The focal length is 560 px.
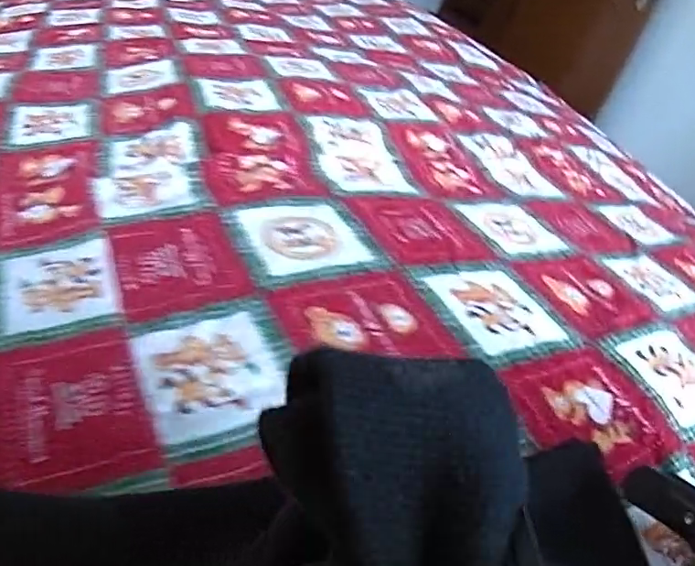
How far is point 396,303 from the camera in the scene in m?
0.349

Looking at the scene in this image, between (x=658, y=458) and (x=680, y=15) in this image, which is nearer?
(x=658, y=458)

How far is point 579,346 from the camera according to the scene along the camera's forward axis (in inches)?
13.79

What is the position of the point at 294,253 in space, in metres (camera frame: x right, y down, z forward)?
(-0.036, -0.020, 0.373)

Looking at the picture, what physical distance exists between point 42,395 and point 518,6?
3138mm

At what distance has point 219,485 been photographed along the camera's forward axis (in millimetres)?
221

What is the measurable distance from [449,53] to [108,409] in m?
0.860

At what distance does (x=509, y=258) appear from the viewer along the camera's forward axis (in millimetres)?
427

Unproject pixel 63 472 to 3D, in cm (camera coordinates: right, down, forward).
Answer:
(-13.1, 7.8, 21.9)

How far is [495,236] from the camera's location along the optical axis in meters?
0.453

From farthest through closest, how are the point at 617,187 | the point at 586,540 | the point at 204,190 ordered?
the point at 617,187 → the point at 204,190 → the point at 586,540

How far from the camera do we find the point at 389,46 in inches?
34.34

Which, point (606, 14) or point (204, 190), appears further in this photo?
point (606, 14)

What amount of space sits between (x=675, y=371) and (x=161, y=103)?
1.699 feet

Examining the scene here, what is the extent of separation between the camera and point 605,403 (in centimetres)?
31.0

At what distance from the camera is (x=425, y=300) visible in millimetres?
357

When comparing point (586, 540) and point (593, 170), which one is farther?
point (593, 170)

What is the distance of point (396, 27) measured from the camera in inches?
38.01

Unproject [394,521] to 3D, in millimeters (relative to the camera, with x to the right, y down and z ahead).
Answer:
(8, 42, 92)

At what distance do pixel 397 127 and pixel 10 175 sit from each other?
386 mm

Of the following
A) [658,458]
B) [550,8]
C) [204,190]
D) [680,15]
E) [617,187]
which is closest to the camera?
[658,458]

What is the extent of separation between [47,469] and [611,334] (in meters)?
0.360

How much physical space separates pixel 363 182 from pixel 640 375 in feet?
0.898
